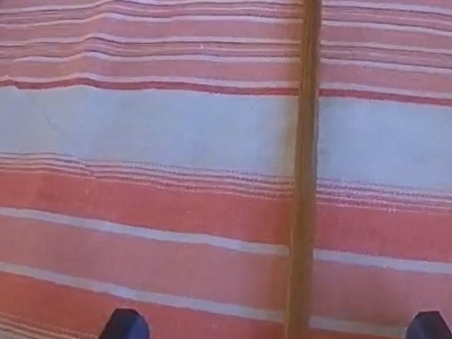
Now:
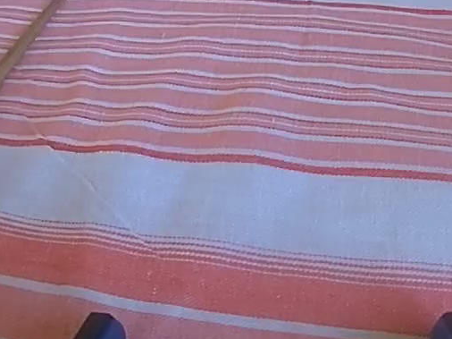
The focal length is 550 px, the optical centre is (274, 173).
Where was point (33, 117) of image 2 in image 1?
[4, 59]
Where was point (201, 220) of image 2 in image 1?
[133, 144]
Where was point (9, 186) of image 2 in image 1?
out of view
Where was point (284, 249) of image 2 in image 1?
[199, 168]
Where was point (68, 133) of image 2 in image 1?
[31, 72]
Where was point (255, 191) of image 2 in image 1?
[180, 115]
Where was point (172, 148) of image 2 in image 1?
[114, 78]
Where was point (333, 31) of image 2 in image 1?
out of view
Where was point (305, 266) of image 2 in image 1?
[217, 183]
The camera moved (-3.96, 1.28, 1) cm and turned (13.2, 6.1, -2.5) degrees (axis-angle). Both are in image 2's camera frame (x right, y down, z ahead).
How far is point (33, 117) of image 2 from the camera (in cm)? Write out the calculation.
Same point in image 1: (4, 59)
Lens distortion: too large to triangulate
Depth by eye ~ 16.5 cm
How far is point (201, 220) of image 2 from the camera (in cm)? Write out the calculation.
Same point in image 1: (133, 144)
Lens distortion: small
With the camera's turn undone = (133, 144) rotated by (-13.2, -6.1, 2.5) degrees = (65, 265)
Parallax in x = 65 - 201 = -136 px
Pixels from centre = 65 - 274 = -209 px
Depth = (focal length * move right - pixels from centre * move ahead) / parallax = (550 * (-3.96) - (-209) * 1) / (-136) = (-2178 - (-209)) / (-136) = -1969 / (-136) = 14.5 cm
